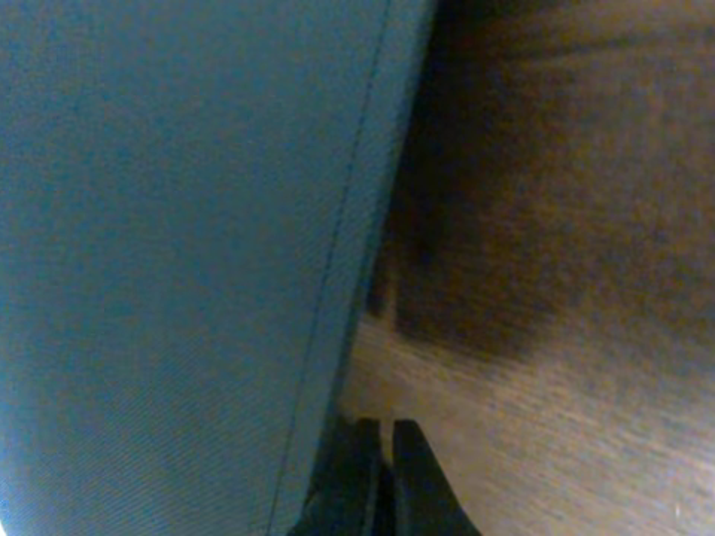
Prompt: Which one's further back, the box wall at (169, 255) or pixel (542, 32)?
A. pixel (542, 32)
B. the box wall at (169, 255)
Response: B

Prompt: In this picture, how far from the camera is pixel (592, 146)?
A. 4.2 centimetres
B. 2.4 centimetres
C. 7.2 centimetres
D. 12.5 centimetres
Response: C

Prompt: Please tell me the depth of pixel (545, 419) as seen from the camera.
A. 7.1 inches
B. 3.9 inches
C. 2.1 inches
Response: B

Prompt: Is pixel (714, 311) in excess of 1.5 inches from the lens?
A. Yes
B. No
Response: A

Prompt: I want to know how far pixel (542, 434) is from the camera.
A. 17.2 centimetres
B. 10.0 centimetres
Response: B

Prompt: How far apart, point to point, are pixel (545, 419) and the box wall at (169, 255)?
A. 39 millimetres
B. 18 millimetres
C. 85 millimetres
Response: C

